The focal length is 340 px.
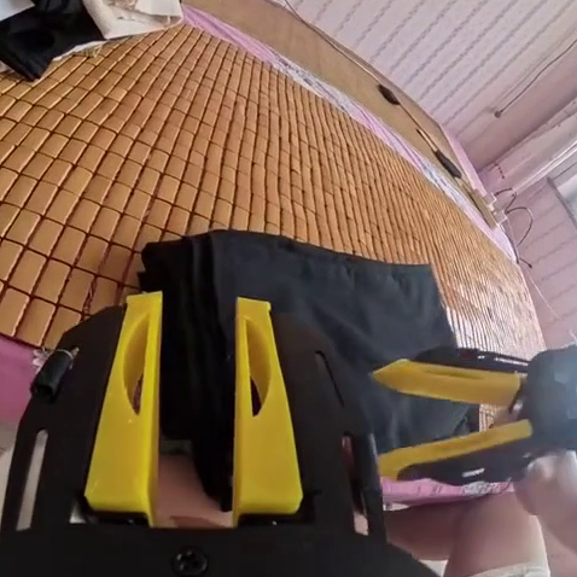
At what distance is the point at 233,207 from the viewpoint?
1.325ft

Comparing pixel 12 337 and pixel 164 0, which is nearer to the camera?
pixel 12 337

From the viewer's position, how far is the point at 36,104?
29.2cm

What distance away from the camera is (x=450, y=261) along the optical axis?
2.628 ft

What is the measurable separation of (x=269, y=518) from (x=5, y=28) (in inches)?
18.17

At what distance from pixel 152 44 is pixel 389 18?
155.1 centimetres

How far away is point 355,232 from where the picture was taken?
1.851 ft

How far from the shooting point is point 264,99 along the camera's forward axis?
622 mm

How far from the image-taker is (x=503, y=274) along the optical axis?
112.7cm

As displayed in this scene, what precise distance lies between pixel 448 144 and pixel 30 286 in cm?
196.3

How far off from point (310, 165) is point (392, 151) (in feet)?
1.593

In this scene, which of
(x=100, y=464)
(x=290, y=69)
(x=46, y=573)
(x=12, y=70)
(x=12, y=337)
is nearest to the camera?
(x=46, y=573)

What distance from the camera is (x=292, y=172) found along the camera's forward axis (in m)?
0.536

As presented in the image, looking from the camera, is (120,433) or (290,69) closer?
(120,433)

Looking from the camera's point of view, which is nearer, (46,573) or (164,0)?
(46,573)

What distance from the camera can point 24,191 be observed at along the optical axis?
24.3 centimetres

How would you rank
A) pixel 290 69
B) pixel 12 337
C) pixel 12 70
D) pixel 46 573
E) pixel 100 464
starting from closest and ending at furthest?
pixel 46 573 < pixel 100 464 < pixel 12 337 < pixel 12 70 < pixel 290 69

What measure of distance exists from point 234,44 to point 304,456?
0.913m

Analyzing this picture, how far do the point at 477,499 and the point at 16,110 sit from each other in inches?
38.47

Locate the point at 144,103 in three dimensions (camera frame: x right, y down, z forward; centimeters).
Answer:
(-18.9, -26.4, 40.6)

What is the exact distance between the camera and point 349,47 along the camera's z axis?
159.8 centimetres

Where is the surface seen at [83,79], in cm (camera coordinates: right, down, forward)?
(-26.7, -30.0, 36.2)

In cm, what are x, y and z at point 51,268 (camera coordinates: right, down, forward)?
(-19.2, -1.8, 23.2)
